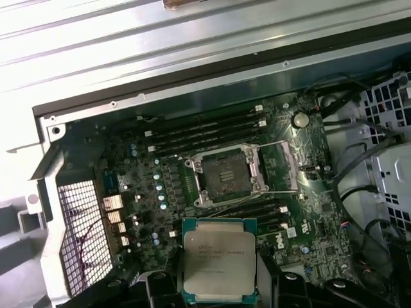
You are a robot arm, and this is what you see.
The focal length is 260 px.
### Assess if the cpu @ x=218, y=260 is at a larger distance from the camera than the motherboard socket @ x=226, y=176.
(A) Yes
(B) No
(B)

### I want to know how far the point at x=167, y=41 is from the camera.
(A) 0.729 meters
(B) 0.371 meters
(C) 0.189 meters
(B)

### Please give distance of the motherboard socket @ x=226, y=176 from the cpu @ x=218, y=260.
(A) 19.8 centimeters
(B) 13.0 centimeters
(A)

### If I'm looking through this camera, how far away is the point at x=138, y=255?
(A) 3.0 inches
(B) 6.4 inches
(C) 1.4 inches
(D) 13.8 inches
(D)

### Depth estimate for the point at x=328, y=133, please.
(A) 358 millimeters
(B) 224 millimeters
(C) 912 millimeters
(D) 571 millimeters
(A)

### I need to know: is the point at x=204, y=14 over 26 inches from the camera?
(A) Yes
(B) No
(B)

